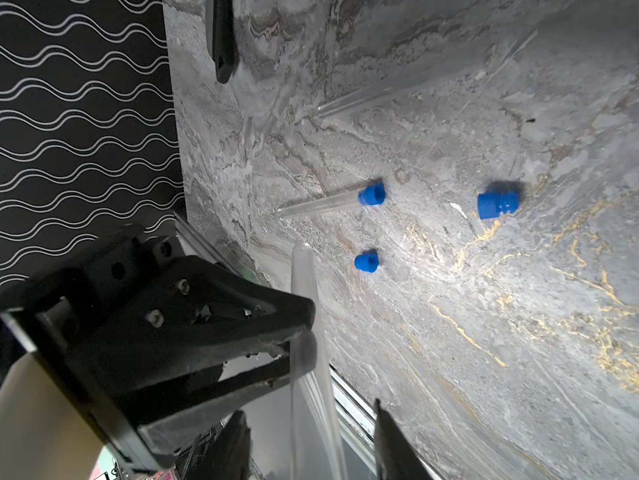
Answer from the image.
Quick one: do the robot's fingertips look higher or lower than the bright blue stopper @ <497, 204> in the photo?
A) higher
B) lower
B) lower
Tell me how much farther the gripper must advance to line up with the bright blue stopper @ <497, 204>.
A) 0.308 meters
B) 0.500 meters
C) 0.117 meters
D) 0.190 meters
C) 0.117 meters
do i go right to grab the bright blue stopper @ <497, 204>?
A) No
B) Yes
B) Yes
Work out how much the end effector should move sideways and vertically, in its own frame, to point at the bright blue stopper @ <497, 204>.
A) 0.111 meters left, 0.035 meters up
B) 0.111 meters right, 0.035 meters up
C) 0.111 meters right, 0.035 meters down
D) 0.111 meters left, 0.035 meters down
B) 0.111 meters right, 0.035 meters up
